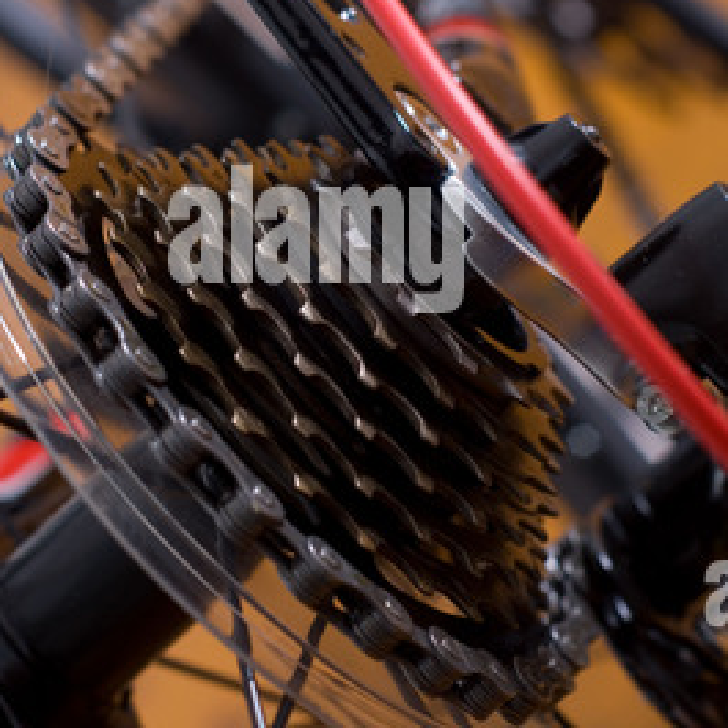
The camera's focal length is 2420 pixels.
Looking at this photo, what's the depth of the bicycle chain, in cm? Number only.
41.9
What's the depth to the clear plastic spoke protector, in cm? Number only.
39.8
